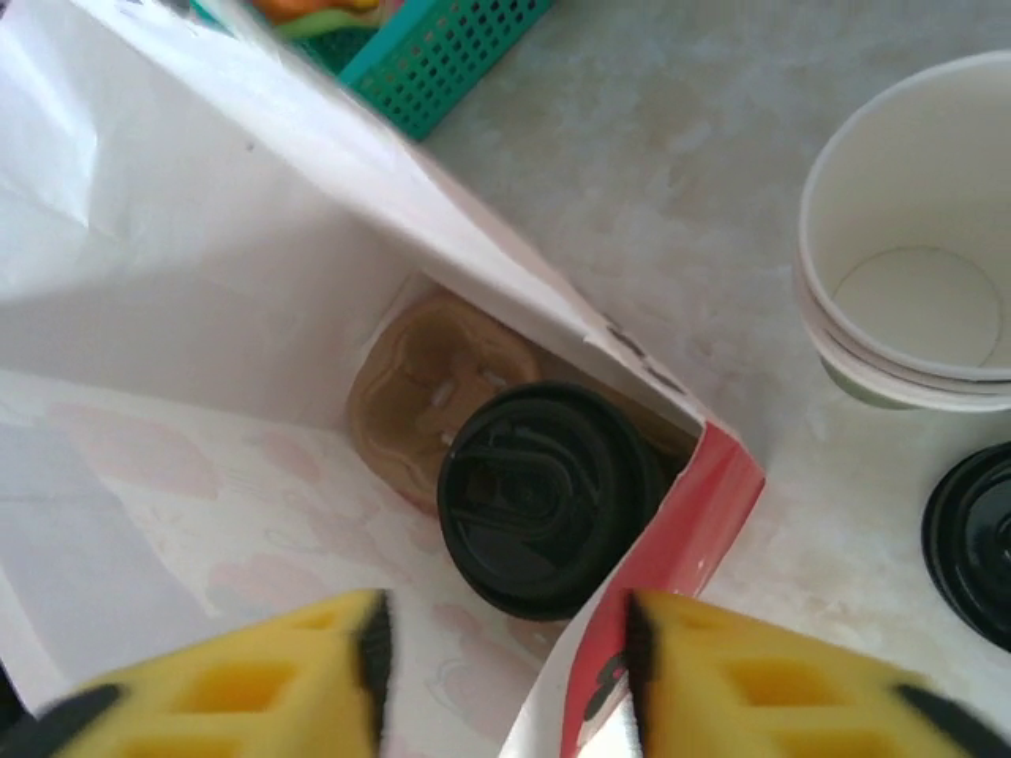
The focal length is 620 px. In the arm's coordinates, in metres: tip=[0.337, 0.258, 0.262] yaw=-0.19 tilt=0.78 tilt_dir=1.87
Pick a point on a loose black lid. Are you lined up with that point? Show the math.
Loose black lid: at (977, 545)
Spot straight below the gripper: (712, 550)
Offset right in the image ≈ 0.108 m
Offset up in the image ≈ 0.004 m
Image right, in the arm's axes = (cos(yaw), sin(yaw)) = (cos(-0.19), sin(-0.19)) = (0.982, -0.189)
Image up, in the arm's axes = (-sin(yaw), cos(yaw)) = (0.189, 0.982)
Move = offset right × image right + offset up × image up = 0.108 × (0.982, -0.189) + 0.004 × (0.189, 0.982) = (0.107, -0.016) m
Target = tip + move = (0.337, 0.258) + (0.107, -0.016) = (0.444, 0.242) m
Length of the move = √(0.107² + (-0.016)²) = 0.108 m
Lined up (within 0.02 m)? 0.108 ≥ 0.02, so no
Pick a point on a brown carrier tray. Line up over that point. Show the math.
Brown carrier tray: at (414, 386)
Spot straight below the gripper: (712, 550)
Offset right in the image ≈ -0.135 m
Offset up in the image ≈ 0.085 m
Image right, in the arm's axes = (cos(yaw), sin(yaw)) = (cos(-0.19), sin(-0.19)) = (0.982, -0.189)
Image up, in the arm's axes = (-sin(yaw), cos(yaw)) = (0.189, 0.982)
Move = offset right × image right + offset up × image up = -0.135 × (0.982, -0.189) + 0.085 × (0.189, 0.982) = (-0.117, 0.109) m
Target = tip + move = (0.337, 0.258) + (-0.117, 0.109) = (0.220, 0.367) m
Length of the move = √((-0.117)² + 0.109²) = 0.160 m
Lined up before moving (within 0.02 m)? 0.160 ≥ 0.02, so no
